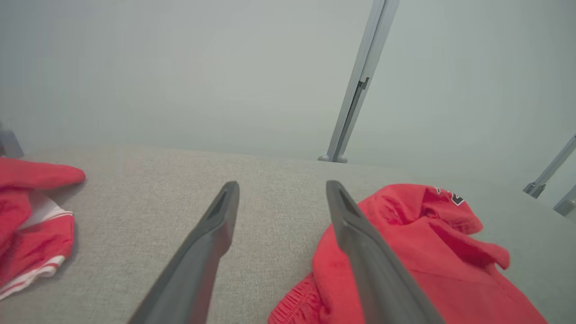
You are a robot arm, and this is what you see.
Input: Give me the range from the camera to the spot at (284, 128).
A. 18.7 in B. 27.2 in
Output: B
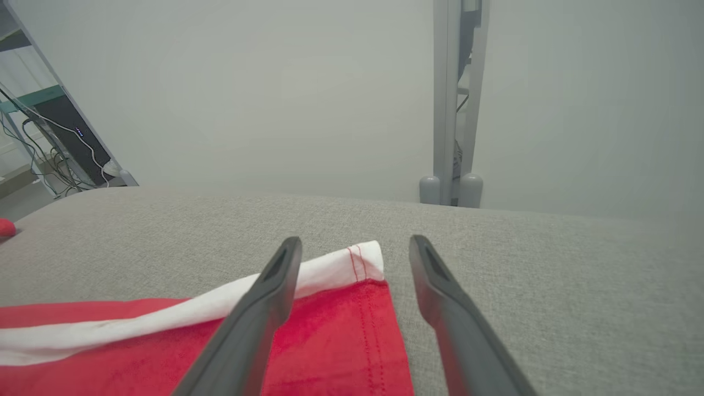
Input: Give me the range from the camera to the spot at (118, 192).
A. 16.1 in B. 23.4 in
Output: A
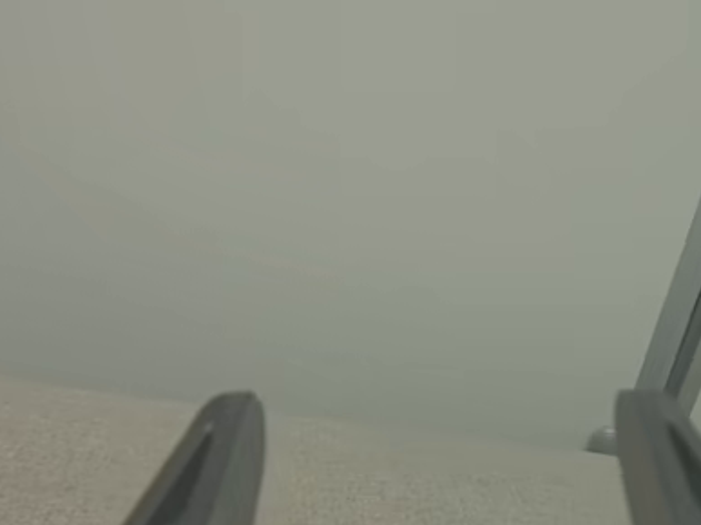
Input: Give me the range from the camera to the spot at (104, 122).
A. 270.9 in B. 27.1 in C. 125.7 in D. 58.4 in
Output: B
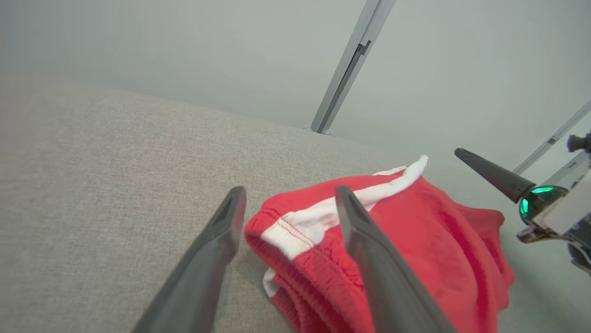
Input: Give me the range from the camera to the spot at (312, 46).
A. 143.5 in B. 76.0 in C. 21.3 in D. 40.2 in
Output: C
